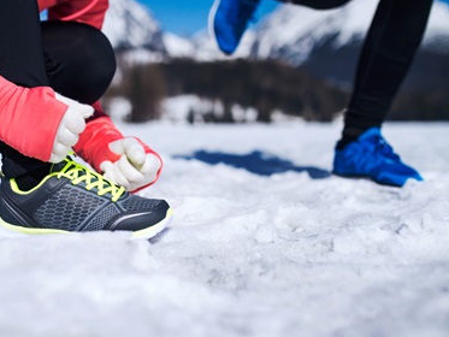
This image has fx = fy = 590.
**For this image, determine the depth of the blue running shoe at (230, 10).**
Approximately 169.1 cm.

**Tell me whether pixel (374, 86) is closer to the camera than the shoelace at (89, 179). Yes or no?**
No.

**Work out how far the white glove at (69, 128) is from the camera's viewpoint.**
Approximately 77.1 cm.

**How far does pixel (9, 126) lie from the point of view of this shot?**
Approximately 76.4 cm.

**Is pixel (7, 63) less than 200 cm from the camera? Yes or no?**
Yes.

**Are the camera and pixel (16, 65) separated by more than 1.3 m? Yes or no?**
No.

